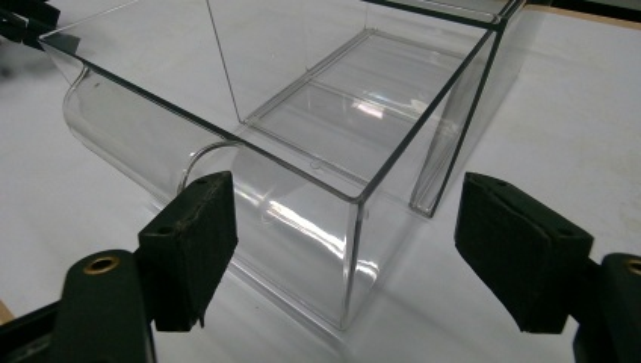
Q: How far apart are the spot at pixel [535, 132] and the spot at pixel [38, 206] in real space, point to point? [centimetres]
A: 34.1 centimetres
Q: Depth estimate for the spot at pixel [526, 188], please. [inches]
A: 8.0 inches
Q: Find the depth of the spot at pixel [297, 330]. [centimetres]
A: 15.2 centimetres
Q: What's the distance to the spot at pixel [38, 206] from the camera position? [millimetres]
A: 207 millimetres
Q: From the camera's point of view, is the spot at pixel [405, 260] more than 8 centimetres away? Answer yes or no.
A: yes
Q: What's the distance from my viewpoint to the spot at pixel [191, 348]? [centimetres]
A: 14.9 centimetres
